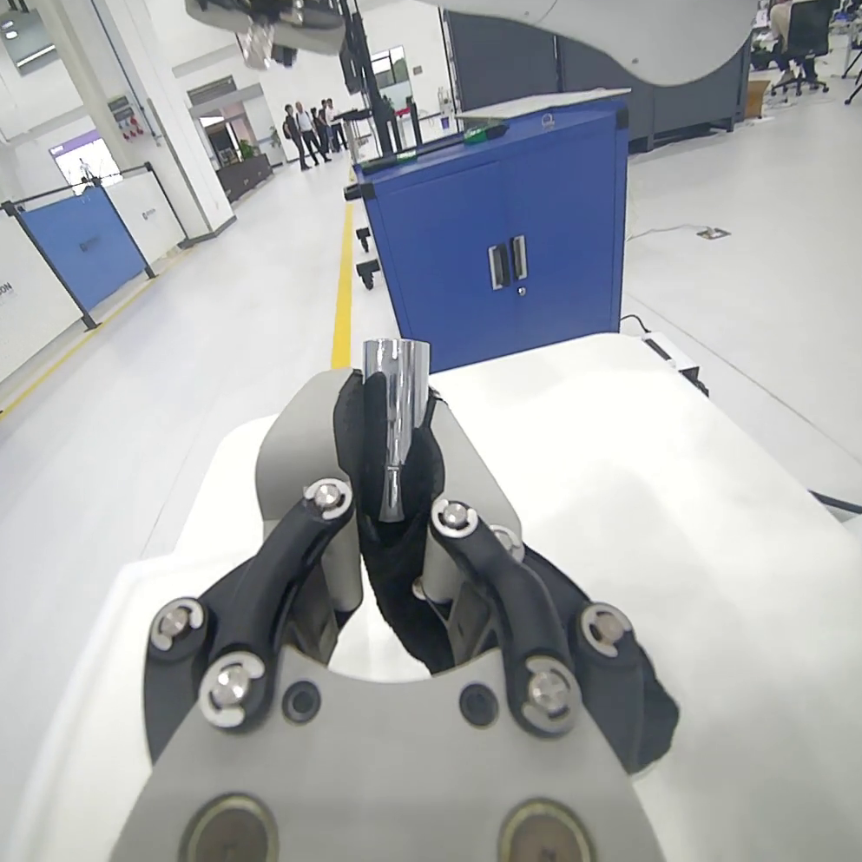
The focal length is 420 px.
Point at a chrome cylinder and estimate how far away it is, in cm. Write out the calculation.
Location: (399, 360)
Edge pixels: (396, 339), (396, 522)
Span in pixels = 522 − 339 = 183 px
Actual span ≈ 4.7 cm
Distance from the camera = focal length × actual span / span in pixels = 420 × 4.7 / 183 = 10.8 cm
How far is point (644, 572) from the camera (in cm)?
30.7
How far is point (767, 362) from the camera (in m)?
1.306
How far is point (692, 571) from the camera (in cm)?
29.7
